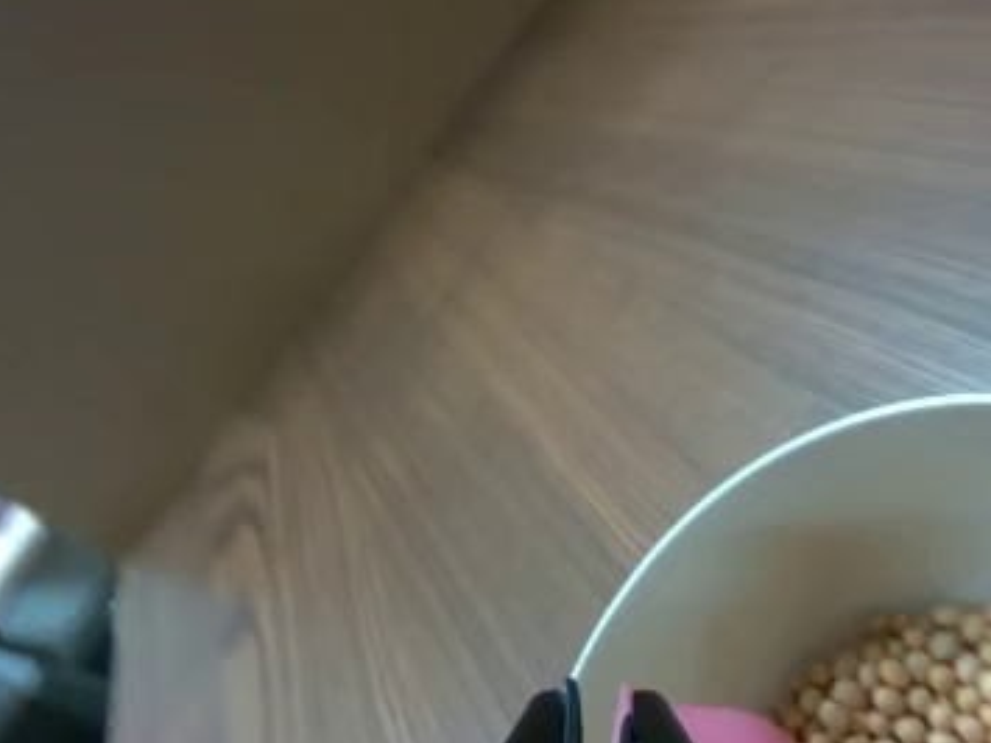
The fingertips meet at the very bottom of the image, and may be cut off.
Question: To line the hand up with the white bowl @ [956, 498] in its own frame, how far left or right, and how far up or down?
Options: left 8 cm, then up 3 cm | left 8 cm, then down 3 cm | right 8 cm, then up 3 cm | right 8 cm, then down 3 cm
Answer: right 8 cm, then down 3 cm

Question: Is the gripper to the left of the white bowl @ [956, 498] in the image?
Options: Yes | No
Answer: Yes

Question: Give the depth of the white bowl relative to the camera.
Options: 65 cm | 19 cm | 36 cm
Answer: 19 cm

